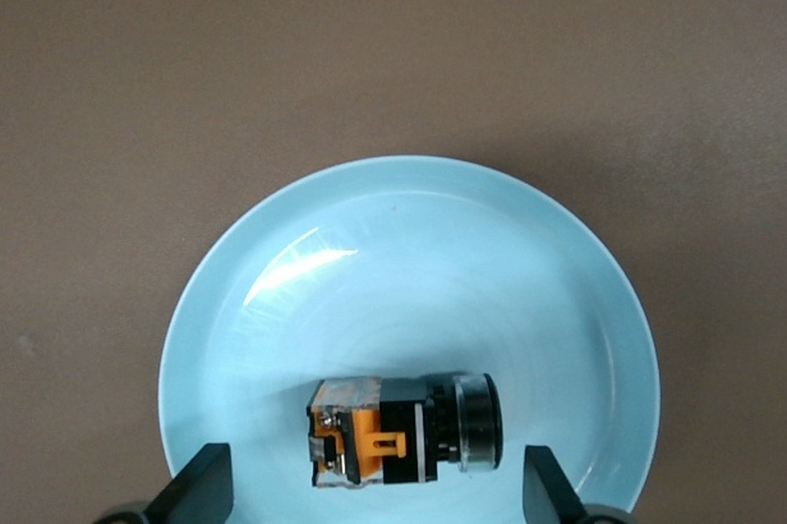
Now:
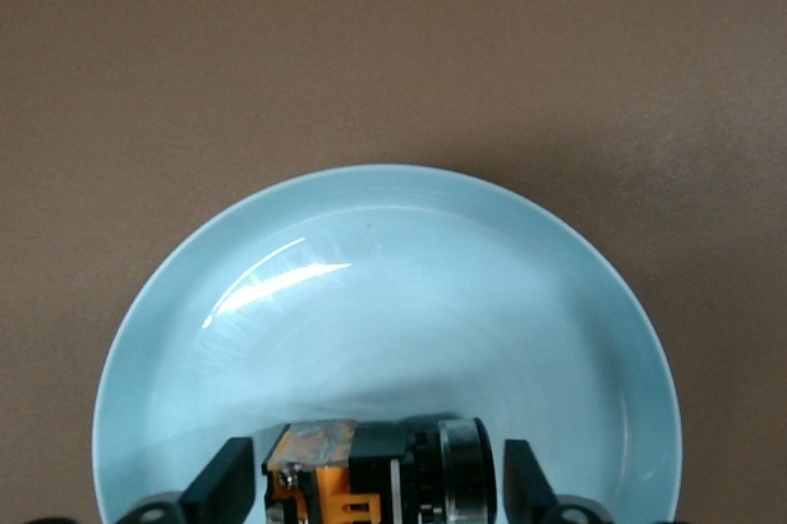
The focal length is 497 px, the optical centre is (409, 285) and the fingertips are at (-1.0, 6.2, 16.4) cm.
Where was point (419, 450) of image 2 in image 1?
[437, 398]
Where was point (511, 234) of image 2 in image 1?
[517, 216]
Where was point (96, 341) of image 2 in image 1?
[155, 307]
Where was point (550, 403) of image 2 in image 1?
[548, 362]
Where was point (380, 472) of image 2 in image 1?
[405, 413]
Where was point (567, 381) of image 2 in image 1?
[564, 344]
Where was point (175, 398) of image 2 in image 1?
[225, 356]
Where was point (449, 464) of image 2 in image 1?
[463, 411]
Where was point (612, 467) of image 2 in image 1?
[601, 419]
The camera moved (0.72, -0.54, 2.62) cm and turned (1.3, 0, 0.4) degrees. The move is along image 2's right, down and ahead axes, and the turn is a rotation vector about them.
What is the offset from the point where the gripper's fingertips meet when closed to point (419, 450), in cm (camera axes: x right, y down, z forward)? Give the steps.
Same point in image 1: (437, 398)
Lens distortion: small
Without the rotation = (437, 398) rotated by (-1.3, 0, -0.4) degrees = (438, 410)
Disparity in y = 410 − 450 = -40 px
Pixels from centre = 410 − 285 = 125 px
Depth = (focal length × move down − pixels from centre × move ahead) / disparity = (497 × (-0.54) − 125 × 2.62) / (-40) = (-268.38 − 327.5) / (-40) = -595.88 / (-40) = 14.9 cm
Right of the camera = (x − centre x) × depth / focal length = (419 − 409) × 14.9 / 497 = 0.3 cm
Down from the camera = (y − centre y) × depth / focal length = (450 − 285) × 14.9 / 497 = 4.9 cm
Offset = (right, down, depth) − fingertips = (0.3, 4.9, 14.9) − (-1.0, 6.2, 16.4) = (1.3, -1.3, -1.5) cm
Between the fingers? maybe
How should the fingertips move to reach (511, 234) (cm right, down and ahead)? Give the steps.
Same point in image 1: (517, 216)
Lens distortion: small
Without the rotation = (517, 216) rotated by (-1.3, 0, -0.4) degrees = (516, 227)
Disparity in y = 227 − 234 = -7 px, too small to triangulate
Depth by eye ≈ 15.5 cm
Right of the camera = (x − centre x) × depth / focal length = (511 − 409) × 15.5 / 497 = 3.2 cm
Down from the camera = (y − centre y) × depth / focal length = (234 − 285) × 15.5 / 497 = -1.6 cm
Offset = (right, down, depth) − fingertips = (3.2, -1.6, 15.5) − (-1.0, 6.2, 16.4) = (4.2, -7.8, -0.9) cm
Between the fingers? no
